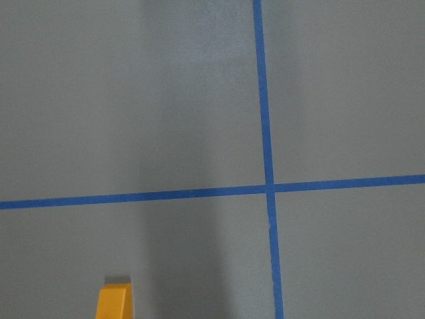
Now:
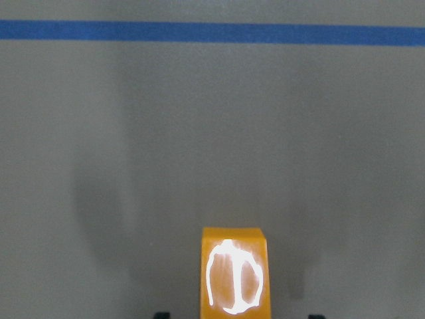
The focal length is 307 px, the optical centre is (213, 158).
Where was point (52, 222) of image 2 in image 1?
[44, 285]
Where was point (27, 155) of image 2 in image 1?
[33, 255]
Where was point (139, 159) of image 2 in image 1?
[79, 254]
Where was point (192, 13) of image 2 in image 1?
[97, 191]
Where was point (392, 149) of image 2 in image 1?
[187, 243]
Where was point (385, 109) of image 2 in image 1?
[182, 226]
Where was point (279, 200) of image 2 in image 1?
[140, 269]
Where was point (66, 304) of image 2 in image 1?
out of view
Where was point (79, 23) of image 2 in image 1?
[52, 199]
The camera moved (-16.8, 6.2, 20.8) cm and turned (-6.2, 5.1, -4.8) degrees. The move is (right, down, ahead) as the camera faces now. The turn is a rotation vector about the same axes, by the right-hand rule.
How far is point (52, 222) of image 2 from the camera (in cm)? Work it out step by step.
Same point in image 1: (44, 285)
Lens distortion: small
With the camera's turn undone = (44, 285) rotated by (6.2, -5.1, 4.8) degrees = (4, 238)
Parallax in x = 4 − 52 = -48 px
Pixels from centre = 4 − 213 = -209 px
Depth = (focal length × move right − pixels from centre × move ahead) / parallax = (307 × (-16.8) − (-209) × 20.8) / (-48) = (-5157.6 − (-4347.2)) / (-48) = -810.4 / (-48) = 16.9 cm
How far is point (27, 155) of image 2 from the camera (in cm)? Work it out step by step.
Same point in image 1: (33, 255)
Lens distortion: small
With the camera's turn undone = (33, 255) rotated by (6.2, -5.1, 4.8) degrees = (-7, 207)
Parallax in y = 207 − 155 = 52 px
Pixels from centre = 207 − 158 = 49 px
Depth = (focal length × move down − pixels from centre × move ahead) / parallax = (307 × 6.2 − 49 × 20.8) / 52 = (1903.4 − 1019.2) / 52 = 884.2 / 52 = 17.0 cm
